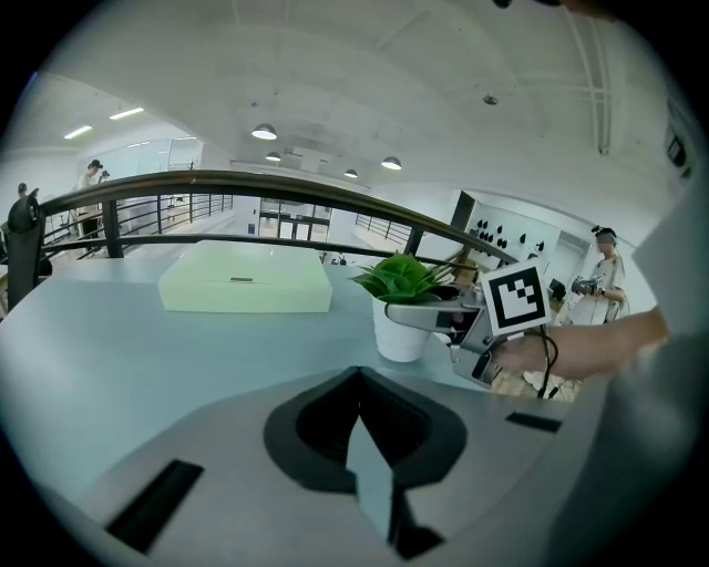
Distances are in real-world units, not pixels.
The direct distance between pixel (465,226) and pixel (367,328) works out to 5.80 m.
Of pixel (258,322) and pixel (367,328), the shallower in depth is pixel (258,322).
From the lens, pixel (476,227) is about 4.58 m away.
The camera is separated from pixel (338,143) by 4.77 m.
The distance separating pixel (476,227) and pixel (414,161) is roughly 2.91 m.
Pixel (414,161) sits 4.34 m from the camera.
